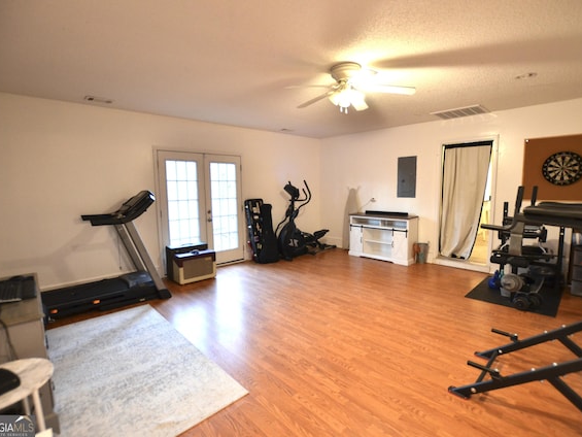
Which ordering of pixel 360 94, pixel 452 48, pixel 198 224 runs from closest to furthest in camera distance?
pixel 452 48, pixel 360 94, pixel 198 224

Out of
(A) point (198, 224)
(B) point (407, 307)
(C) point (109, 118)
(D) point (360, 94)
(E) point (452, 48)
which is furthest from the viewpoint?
(A) point (198, 224)

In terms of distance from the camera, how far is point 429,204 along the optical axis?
17.8ft

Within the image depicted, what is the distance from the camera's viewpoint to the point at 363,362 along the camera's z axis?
245cm

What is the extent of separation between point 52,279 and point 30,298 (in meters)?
2.40

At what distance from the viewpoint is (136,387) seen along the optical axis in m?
2.24

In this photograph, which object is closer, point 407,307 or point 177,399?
point 177,399

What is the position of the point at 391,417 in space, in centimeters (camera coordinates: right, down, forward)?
(64, 127, 186)

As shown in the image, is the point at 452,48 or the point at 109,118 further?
the point at 109,118

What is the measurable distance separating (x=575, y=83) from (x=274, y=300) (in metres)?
4.35

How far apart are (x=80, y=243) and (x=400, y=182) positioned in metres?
5.38

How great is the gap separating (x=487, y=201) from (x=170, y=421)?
19.3 feet

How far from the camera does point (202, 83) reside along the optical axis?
128 inches

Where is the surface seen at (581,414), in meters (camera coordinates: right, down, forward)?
(1.83, 1.23, 1.80)

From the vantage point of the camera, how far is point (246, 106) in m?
4.15

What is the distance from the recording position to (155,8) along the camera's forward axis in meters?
1.90

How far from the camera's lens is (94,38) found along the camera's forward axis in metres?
2.28

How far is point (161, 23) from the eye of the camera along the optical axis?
2068 mm

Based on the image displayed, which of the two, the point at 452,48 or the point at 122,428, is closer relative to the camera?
the point at 122,428

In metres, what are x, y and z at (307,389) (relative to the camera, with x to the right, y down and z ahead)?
(0.12, 1.24, 2.15)

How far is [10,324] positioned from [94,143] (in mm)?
3168

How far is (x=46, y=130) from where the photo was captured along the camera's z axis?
3822 millimetres

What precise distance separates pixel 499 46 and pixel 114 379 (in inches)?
160
